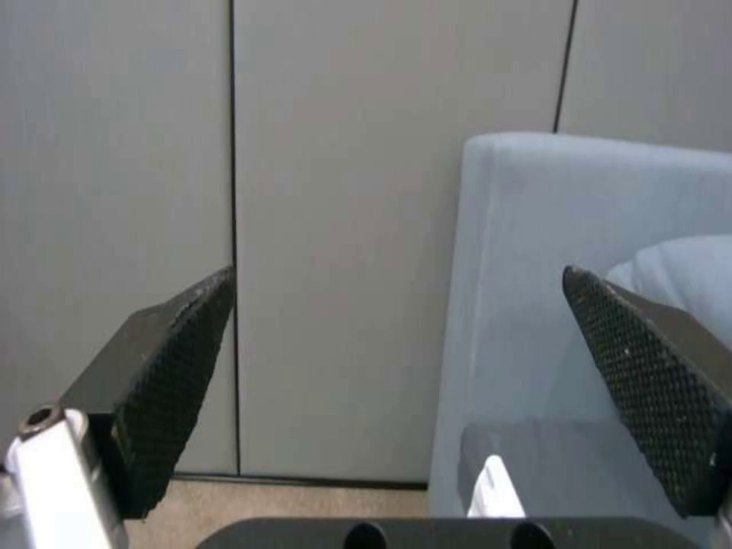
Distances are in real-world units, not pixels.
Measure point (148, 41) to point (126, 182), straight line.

Approximately 18.5 cm

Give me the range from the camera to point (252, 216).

Approximately 68.3 cm

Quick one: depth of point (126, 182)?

Approximately 65.3 cm

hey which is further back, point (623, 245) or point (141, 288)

Point (141, 288)

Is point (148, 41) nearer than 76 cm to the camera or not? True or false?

True

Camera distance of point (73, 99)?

Approximately 61.1 cm

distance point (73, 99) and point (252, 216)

Approximately 31.7 cm

